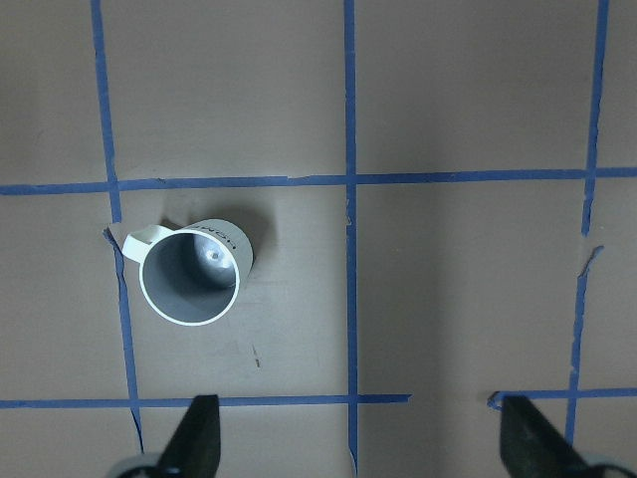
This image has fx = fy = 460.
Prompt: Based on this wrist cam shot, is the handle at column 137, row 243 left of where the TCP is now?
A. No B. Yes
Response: B

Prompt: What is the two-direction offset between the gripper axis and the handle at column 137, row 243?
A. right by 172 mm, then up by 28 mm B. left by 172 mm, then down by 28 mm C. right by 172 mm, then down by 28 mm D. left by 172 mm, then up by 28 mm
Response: D

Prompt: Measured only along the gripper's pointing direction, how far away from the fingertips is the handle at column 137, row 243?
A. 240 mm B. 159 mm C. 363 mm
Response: A

